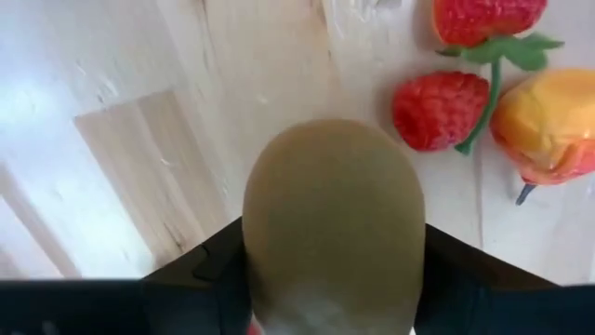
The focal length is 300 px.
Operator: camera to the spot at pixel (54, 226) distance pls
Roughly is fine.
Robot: 12cm.
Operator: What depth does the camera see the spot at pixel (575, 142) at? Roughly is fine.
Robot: 8cm.
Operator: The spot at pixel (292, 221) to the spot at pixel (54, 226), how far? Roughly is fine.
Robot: 11cm.
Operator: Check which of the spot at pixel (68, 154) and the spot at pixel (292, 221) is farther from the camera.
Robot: The spot at pixel (68, 154).
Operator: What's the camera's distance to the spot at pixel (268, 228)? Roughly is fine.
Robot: 7cm.
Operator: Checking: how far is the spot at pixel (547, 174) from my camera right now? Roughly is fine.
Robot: 8cm.
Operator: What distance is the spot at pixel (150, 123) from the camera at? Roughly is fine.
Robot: 10cm.
